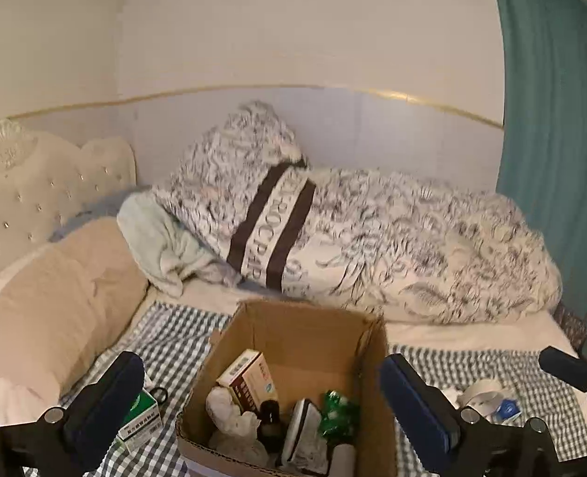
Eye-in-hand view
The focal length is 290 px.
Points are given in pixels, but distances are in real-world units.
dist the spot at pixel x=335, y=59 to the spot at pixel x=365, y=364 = 48.8 in
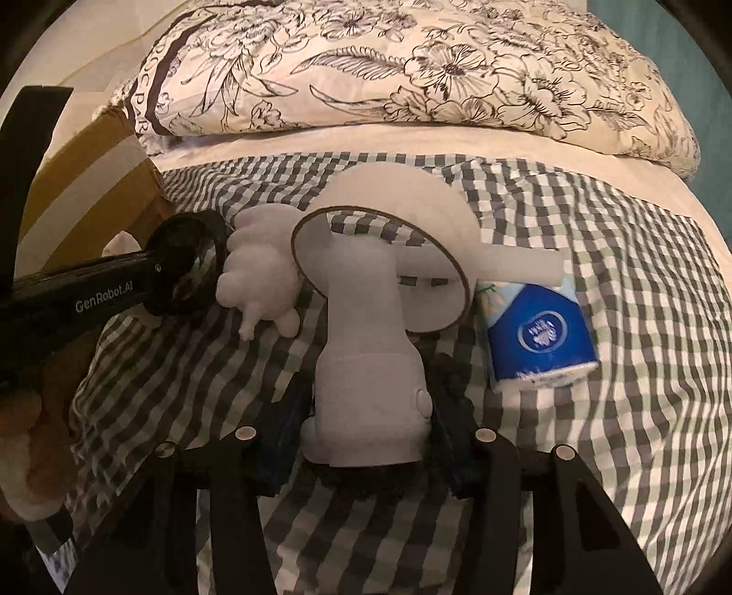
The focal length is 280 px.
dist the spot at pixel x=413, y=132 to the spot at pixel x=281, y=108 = 6.6 in
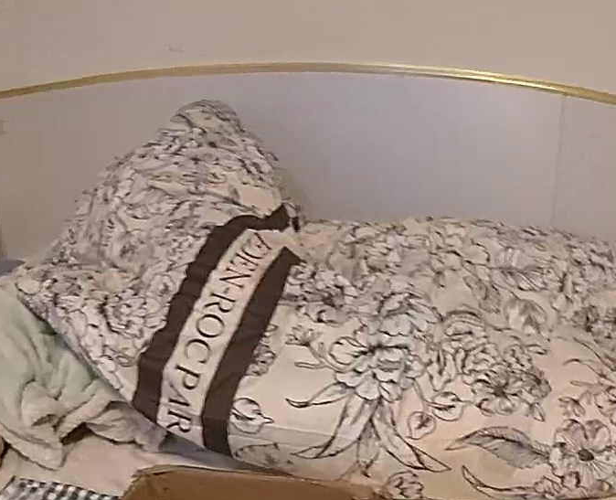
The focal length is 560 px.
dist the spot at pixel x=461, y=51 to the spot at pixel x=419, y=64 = 4.1 in
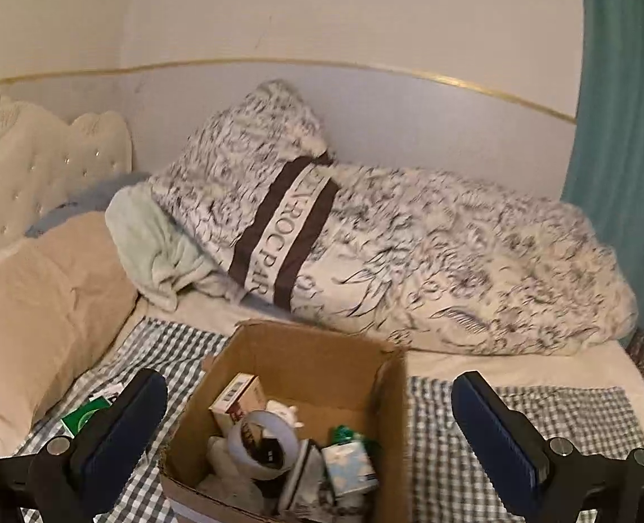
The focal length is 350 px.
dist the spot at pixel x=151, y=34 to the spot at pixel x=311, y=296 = 59.8 in
